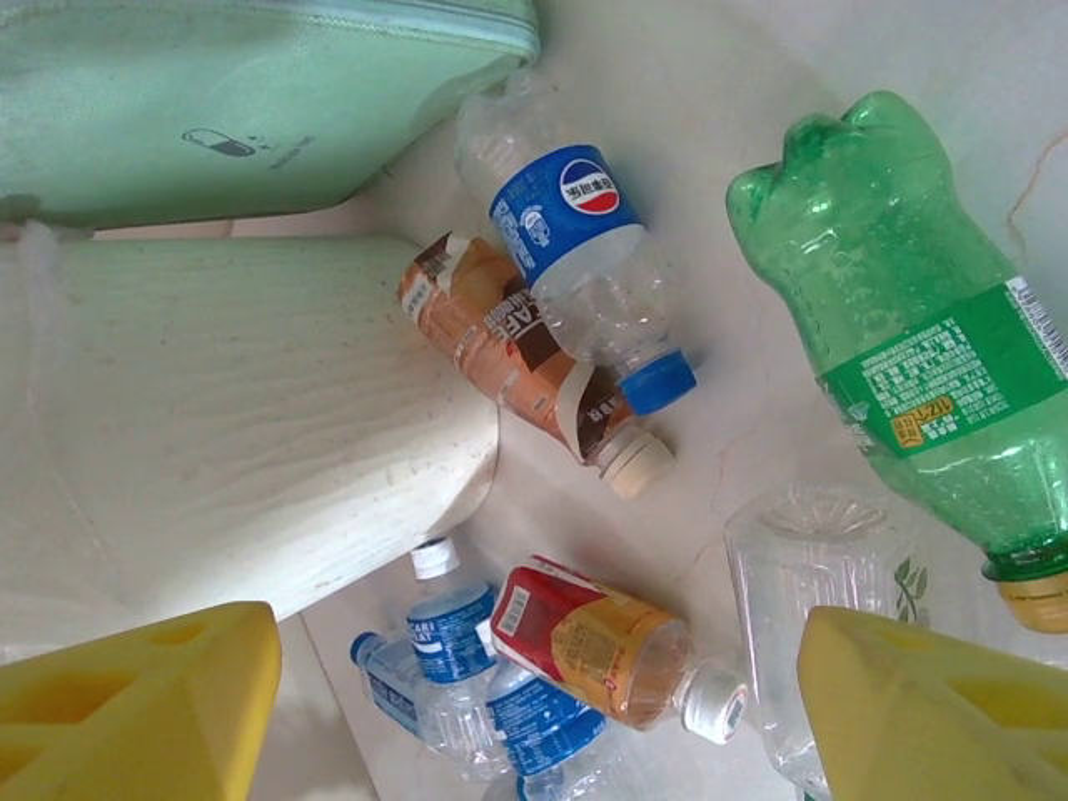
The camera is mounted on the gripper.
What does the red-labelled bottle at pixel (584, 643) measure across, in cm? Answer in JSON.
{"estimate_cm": 5.6}
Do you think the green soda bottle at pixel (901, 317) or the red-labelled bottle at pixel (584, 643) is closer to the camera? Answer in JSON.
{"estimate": "green soda bottle"}
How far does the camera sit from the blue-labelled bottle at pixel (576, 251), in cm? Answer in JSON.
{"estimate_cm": 26.6}
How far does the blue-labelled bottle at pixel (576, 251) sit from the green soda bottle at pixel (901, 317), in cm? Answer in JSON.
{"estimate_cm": 12.8}
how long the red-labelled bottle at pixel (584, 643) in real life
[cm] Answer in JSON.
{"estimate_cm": 13.3}
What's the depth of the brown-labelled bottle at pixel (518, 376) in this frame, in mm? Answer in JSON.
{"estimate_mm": 317}
